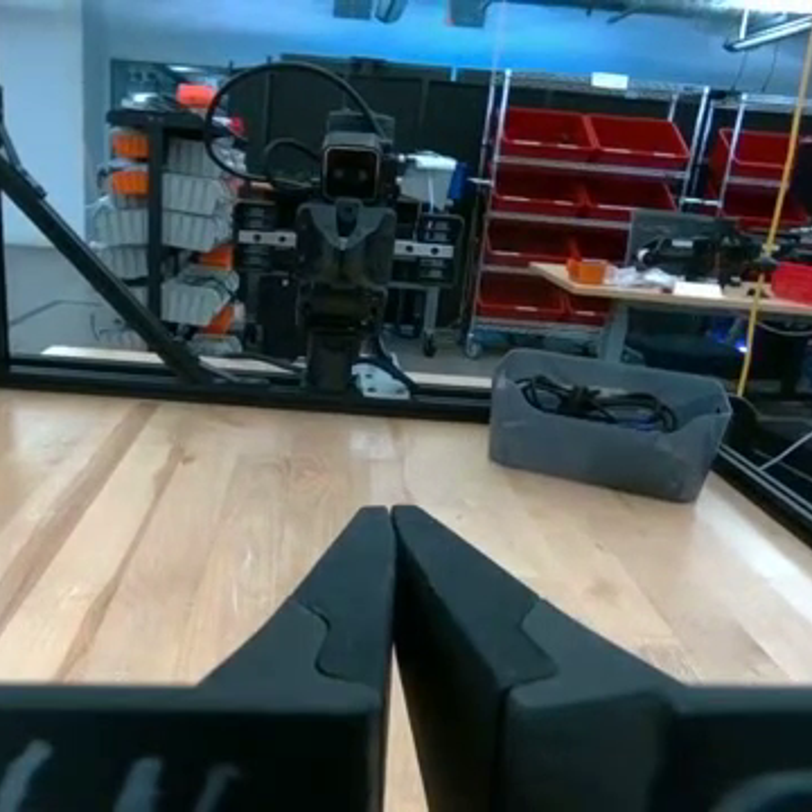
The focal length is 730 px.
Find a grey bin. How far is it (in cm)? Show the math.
Position in the image: (655, 463)
Endpoints: (492, 403), (718, 444)
Apparent size = √((718 − 492)² + (444 − 403)²) = 230 px
Real size ≈ 17.6 cm
Distance from the camera = focal length × real size ÷ apparent size = 730 × 17.6 ÷ 230 = 55.9 cm
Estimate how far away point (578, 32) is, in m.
4.447
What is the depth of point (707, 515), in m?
0.569
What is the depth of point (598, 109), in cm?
395.2
